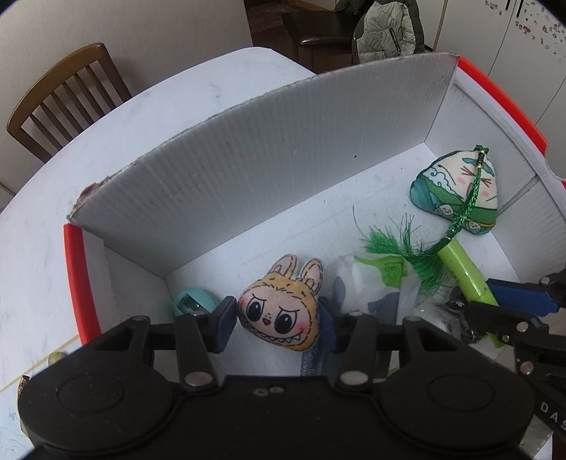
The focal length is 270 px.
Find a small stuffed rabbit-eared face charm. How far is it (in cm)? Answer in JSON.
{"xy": [279, 311], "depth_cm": 14.3}
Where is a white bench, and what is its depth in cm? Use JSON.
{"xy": [183, 92], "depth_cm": 28.7}
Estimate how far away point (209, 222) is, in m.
0.173
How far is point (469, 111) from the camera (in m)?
0.145
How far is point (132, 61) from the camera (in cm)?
70.3
